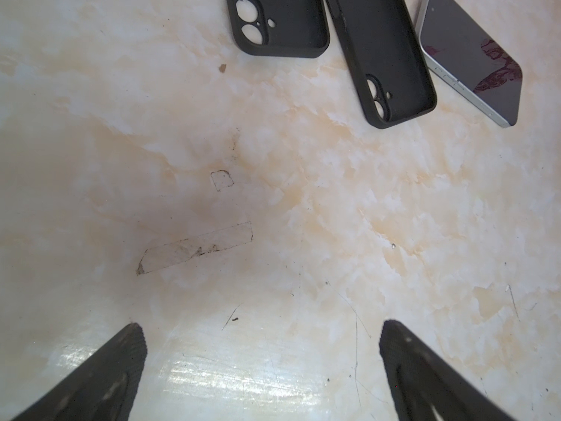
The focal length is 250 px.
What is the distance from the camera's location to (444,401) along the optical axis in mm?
70

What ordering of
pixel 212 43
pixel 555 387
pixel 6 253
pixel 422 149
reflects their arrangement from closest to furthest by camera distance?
pixel 6 253
pixel 212 43
pixel 422 149
pixel 555 387

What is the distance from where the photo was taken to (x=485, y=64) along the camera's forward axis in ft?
0.85

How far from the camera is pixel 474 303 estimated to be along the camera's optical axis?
0.787 feet

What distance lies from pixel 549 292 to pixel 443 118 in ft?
0.68

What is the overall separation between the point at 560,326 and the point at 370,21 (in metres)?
0.34

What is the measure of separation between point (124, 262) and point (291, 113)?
5.43 inches

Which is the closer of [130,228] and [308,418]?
[130,228]

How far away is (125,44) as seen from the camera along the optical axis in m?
0.14

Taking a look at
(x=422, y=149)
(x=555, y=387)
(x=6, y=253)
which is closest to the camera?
(x=6, y=253)

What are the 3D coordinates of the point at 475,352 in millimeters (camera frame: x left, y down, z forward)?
(-166, 113, 236)

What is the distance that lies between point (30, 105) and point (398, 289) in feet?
0.86

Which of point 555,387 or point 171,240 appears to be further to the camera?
point 555,387

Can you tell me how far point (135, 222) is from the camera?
0.13 meters

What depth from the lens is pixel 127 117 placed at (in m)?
0.14

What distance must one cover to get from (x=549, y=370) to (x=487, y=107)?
0.813ft

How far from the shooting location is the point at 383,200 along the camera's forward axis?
8.14 inches

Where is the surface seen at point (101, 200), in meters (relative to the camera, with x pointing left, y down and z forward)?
(0.097, -0.005, 0.128)

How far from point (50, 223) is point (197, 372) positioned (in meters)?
0.11

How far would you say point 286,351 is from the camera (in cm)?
16.7

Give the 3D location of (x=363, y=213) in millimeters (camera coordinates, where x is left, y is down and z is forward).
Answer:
(-63, 1, 198)

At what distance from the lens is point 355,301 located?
0.624ft

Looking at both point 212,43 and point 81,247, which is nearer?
point 81,247
